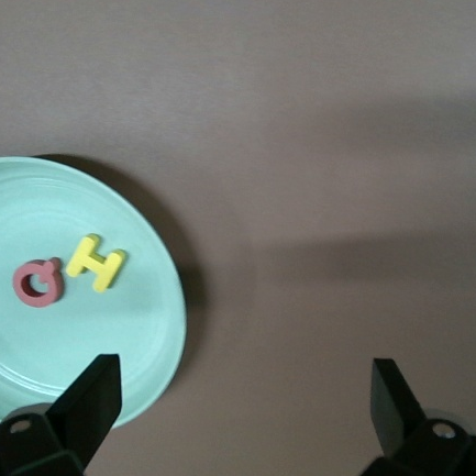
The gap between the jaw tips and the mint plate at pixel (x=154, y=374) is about 154 millimetres.
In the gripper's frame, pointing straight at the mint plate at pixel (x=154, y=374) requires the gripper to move down.
